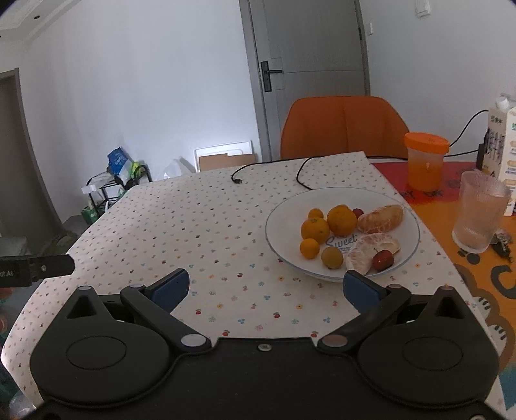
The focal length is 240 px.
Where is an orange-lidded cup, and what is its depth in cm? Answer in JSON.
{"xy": [427, 149], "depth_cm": 37.1}
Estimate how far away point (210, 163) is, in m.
1.806
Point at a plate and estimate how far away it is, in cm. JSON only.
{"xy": [283, 223], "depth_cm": 34.1}
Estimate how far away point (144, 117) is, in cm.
168.5
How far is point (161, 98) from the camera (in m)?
1.614
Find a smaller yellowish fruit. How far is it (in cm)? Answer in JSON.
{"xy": [309, 248], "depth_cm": 28.9}
